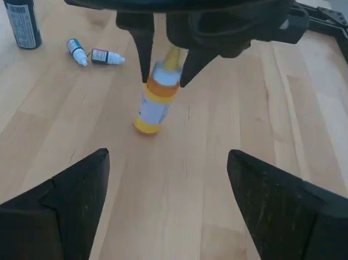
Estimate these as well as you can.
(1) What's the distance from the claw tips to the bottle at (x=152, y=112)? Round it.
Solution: 16 centimeters.
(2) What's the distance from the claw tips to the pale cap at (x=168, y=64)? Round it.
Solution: 14 centimeters.
